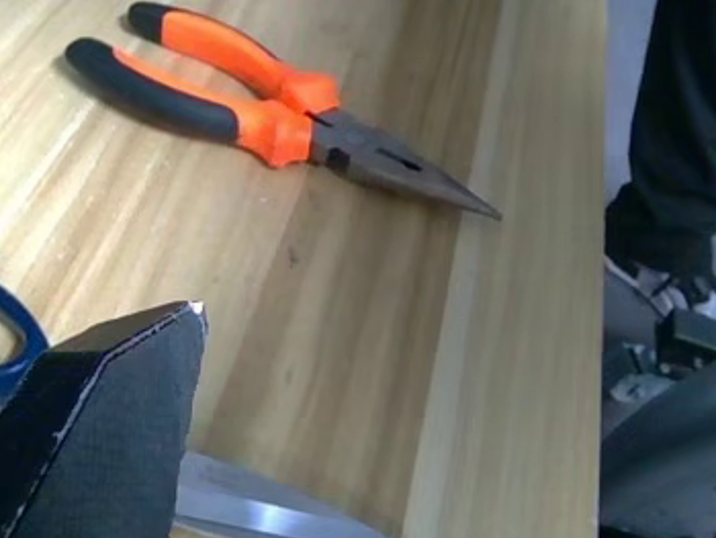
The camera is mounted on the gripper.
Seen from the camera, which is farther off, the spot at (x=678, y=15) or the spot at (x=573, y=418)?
The spot at (x=678, y=15)
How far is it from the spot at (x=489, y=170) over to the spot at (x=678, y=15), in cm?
Around 71.7 centimeters
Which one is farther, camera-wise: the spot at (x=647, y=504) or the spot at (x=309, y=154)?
The spot at (x=647, y=504)
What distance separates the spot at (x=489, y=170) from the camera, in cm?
Around 29.0 centimeters
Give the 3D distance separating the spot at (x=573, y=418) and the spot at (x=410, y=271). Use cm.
Around 6.7 centimeters
